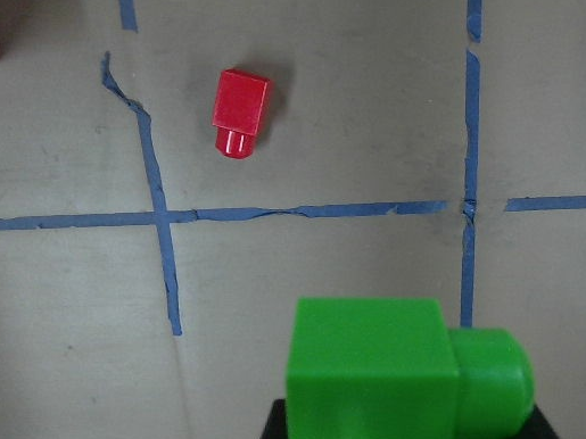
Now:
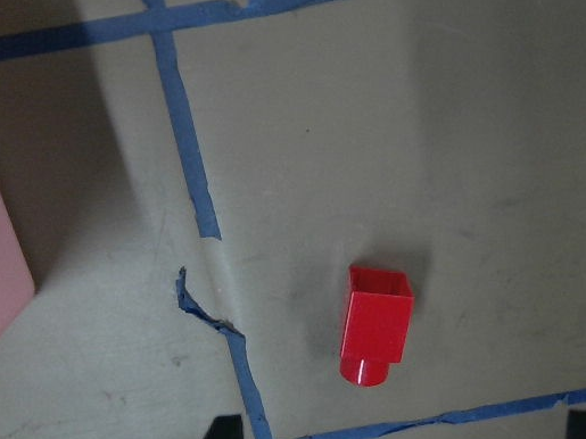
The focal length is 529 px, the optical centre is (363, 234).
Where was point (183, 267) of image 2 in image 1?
[108, 52]
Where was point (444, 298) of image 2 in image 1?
[302, 106]
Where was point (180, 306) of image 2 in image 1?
[104, 83]
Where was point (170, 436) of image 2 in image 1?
[88, 194]
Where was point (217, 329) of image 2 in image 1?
[130, 106]
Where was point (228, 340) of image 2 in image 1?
[137, 117]
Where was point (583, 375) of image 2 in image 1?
[409, 189]
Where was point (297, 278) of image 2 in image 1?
[192, 73]
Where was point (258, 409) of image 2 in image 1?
[157, 181]
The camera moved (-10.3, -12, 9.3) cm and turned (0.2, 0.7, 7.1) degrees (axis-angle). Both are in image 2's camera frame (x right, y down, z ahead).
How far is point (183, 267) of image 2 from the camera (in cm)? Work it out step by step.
Match in image 1: (108, 52)
Lens distortion: small
Corrected for the turn = (108, 52) rotated by (-0.2, -0.7, -7.1) degrees = (80, 86)
Parallax in y = 86 − 267 = -181 px
Pixels from centre = 86 − 234 = -148 px
Depth = (focal length × move down − pixels from centre × move ahead) ÷ parallax = (529 × (-12) − (-148) × 9.3) ÷ (-181) = (-6348 − (-1376.4)) ÷ (-181) = -4971.6 ÷ (-181) = 27.5 cm
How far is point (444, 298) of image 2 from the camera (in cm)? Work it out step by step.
Match in image 1: (302, 106)
Lens distortion: small
Corrected for the turn = (302, 106) rotated by (-0.2, -0.7, -7.1) degrees = (280, 117)
Parallax in y = 117 − 298 = -181 px
Pixels from centre = 117 − 234 = -117 px
Depth = (focal length × move down − pixels from centre × move ahead) ÷ parallax = (529 × (-12) − (-117) × 9.3) ÷ (-181) = (-6348 − (-1088.1)) ÷ (-181) = -5259.9 ÷ (-181) = 29.1 cm
